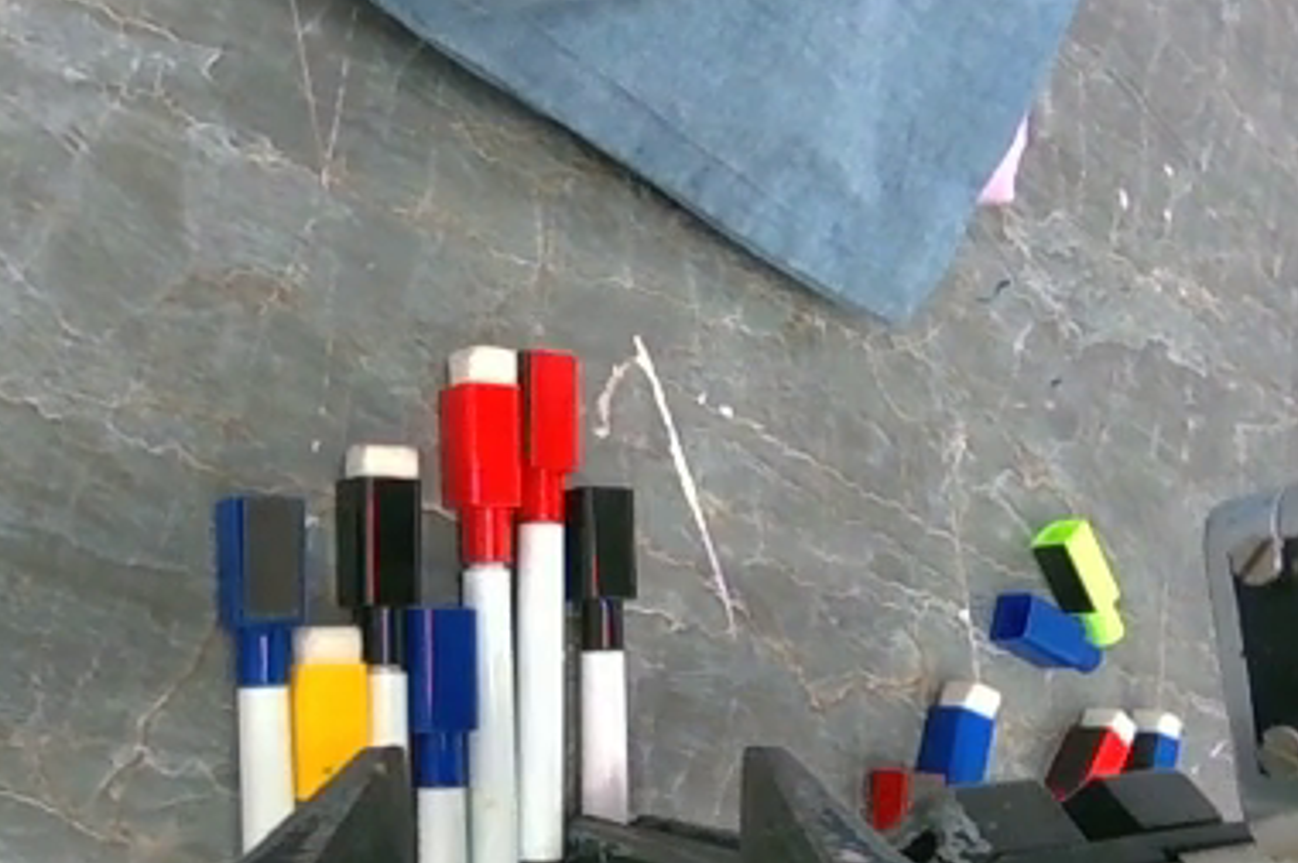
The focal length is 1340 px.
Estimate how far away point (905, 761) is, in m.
0.328
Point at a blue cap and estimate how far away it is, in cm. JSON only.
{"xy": [440, 628], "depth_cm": 24.7}
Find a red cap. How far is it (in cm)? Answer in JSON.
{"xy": [546, 371], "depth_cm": 26.2}
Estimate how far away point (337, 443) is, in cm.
25.1
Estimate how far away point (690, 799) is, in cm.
29.1
